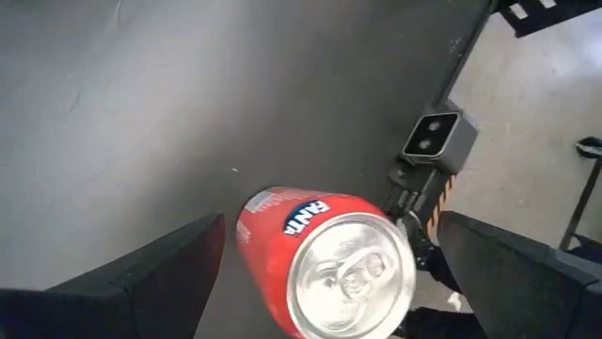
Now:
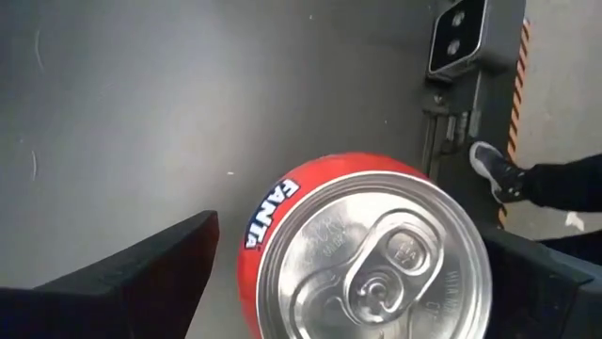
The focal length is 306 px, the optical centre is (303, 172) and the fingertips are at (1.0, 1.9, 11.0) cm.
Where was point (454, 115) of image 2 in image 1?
[408, 190]
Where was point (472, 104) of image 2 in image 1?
[422, 188]
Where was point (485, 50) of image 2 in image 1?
[443, 156]
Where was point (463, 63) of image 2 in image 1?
[426, 158]
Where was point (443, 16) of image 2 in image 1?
[425, 118]
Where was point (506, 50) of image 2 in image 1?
[455, 162]
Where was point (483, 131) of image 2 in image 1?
[422, 209]
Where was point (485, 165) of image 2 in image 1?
[407, 231]
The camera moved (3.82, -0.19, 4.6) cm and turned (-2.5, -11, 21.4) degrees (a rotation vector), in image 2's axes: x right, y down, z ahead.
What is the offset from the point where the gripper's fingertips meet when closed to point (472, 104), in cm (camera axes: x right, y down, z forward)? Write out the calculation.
In image 1: (422, 188)
Lens distortion: small, but the point shifts too little to triangulate reliably
Depth by eye ≈ 17.5 cm
Right of the camera = (x - centre x) * depth / focal length = (472 - 303) * 17.5 / 306 = 9.7 cm
Down from the camera = (y - centre y) * depth / focal length = (104 - 172) * 17.5 / 306 = -3.9 cm
From the fingertips = (right, down, depth) - fingertips = (9.7, -3.9, 17.5) - (1.0, 1.9, 11.0) = (8.7, -5.8, 6.5) cm
Between the fingers? no
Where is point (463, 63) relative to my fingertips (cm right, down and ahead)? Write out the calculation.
In image 1: (426, 158)
Lens distortion: small
Corrected for the turn = (426, 158) rotated by (2.5, 11, -21.4) degrees = (482, 82)
Shift in x = 482 - 463 = 19 px
Pixels from centre = 482 - 303 = 179 px
Depth = (focal length * move right - pixels from centre * move ahead) / shift = (306 * 3.82 - 179 * 4.6) / 19 = (1168.92 - 823.4) / 19 = 345.52 / 19 = 18.2 cm
Right of the camera ≈ 9.6 cm
Down from the camera ≈ -6.6 cm
From the fingertips = (right, down, depth) - fingertips = (9.6, -6.6, 18.2) - (1.0, 1.9, 11.0) = (8.6, -8.5, 7.2) cm
Between the fingers? no
